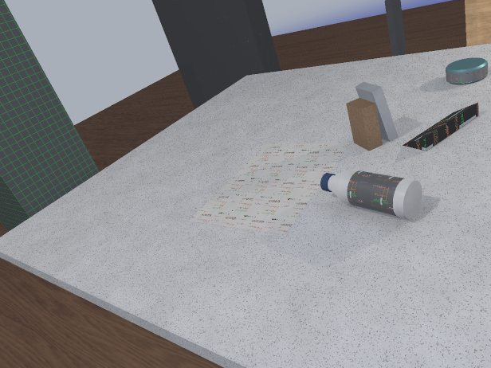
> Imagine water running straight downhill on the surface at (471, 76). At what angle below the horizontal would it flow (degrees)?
90 deg
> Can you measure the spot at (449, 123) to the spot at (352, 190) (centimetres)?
26.7 cm
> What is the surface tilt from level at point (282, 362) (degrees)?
0 deg
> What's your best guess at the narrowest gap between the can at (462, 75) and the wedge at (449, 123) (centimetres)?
14.4 cm
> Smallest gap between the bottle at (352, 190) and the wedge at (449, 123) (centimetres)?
14.7 cm
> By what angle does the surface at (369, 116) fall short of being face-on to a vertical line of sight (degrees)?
90 deg
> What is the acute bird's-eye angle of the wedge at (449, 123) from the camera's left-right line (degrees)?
31 deg
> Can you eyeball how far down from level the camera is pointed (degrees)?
28 deg
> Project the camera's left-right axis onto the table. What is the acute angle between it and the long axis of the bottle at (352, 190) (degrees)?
47 deg
